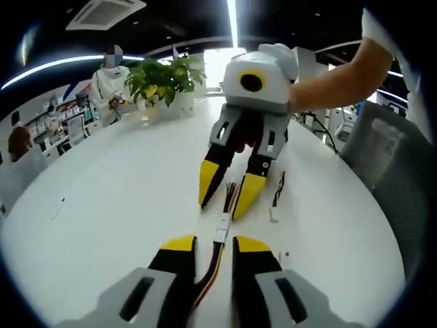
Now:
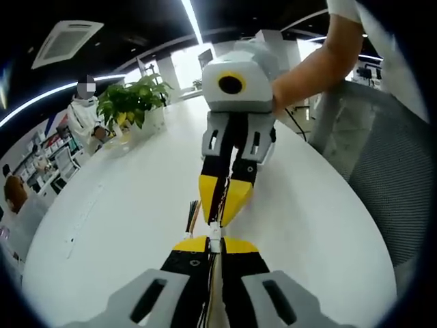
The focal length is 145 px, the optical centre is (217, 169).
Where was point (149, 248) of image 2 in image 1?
[165, 227]
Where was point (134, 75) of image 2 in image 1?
[165, 61]
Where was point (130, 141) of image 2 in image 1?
[151, 117]
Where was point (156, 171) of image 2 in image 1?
[181, 148]
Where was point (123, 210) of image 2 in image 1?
[135, 179]
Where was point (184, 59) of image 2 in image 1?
[216, 58]
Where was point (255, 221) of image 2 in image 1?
[300, 214]
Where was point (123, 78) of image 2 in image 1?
hidden
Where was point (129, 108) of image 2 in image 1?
[161, 84]
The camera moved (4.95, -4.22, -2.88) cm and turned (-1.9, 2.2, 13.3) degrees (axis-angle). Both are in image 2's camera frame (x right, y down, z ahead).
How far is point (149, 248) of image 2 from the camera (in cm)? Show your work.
Match in image 1: (165, 227)
Lens distortion: too large to triangulate
Depth by eye ≈ 16.5 cm
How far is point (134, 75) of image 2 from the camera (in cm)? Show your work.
Match in image 1: (165, 61)
Lens distortion: too large to triangulate
Depth by eye ≈ 365.9 cm
